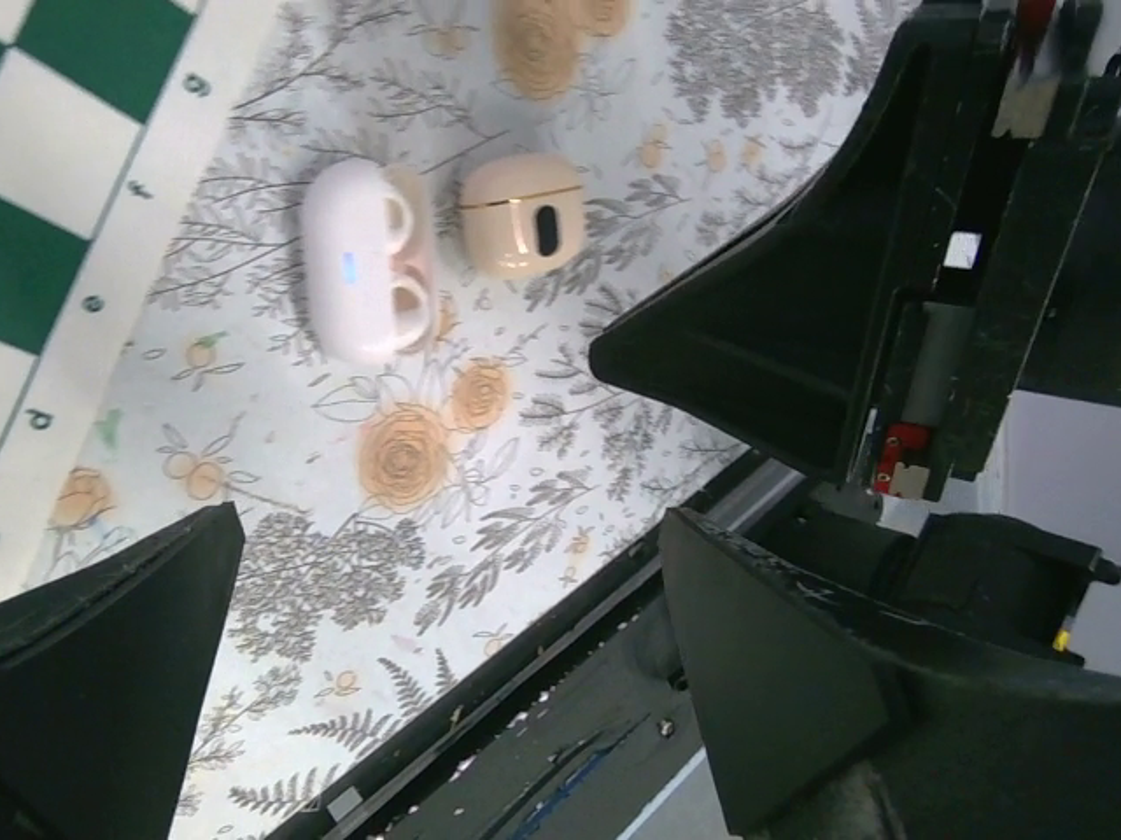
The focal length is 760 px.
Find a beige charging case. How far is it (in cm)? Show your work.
Pixel: (522, 191)
Edge pixels: (518, 154), (527, 277)
Apparent size = sqrt((527 - 518)**2 + (277 - 154)**2) = 123 px
Physical size ~ 4.5 cm
Distance = focal length * physical size / apparent size = 760 * 4.5 / 123 = 27.8 cm
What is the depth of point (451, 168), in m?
0.284
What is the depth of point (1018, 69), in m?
0.125
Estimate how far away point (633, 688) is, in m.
0.399
